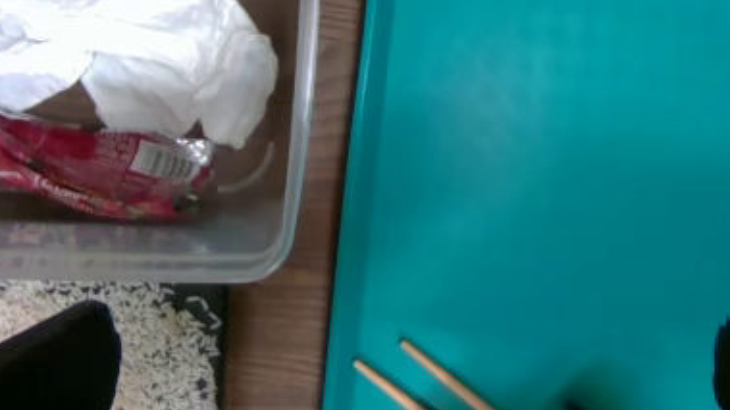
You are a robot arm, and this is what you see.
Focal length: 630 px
Q: Determine the axial distance between the fingertips and the thin wooden chopstick at 368,372. Give it in centimeters. Just the number.
A: 17.4
Q: left or right of the gripper, the thin wooden chopstick at 368,372?
A: left
Q: Looking at this frame, should the TCP go left to align with the red wrapper?
A: yep
Q: From the wrist camera's point of view, how high or low is the thin wooden chopstick at 368,372 relative to the gripper's aim (centimeters)?
A: 20.4 down
Q: How far does the camera sit from the red wrapper (centimeters)? Just the number.
A: 30.8
